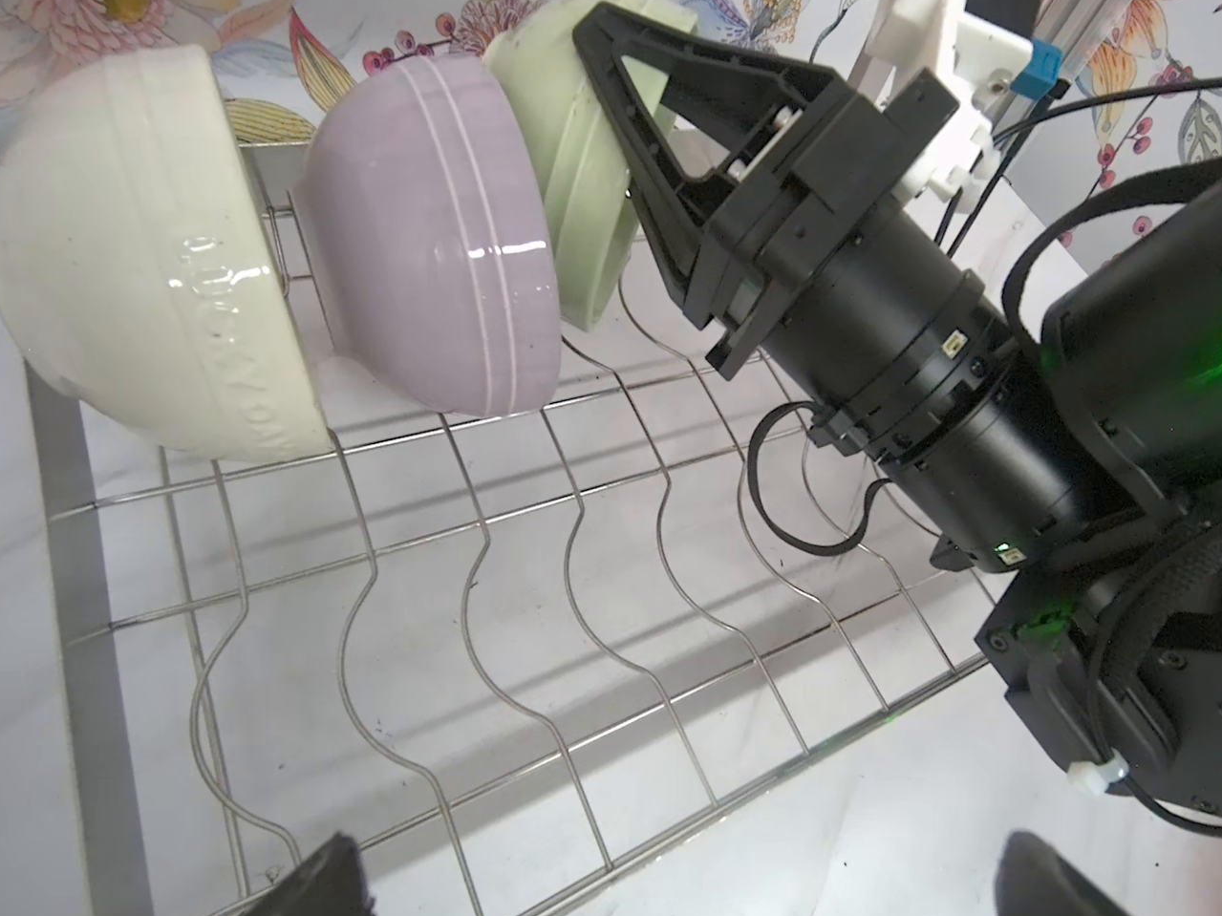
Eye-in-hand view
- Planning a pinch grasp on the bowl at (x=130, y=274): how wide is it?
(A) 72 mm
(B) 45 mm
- A
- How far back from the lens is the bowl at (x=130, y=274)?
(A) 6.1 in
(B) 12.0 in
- A
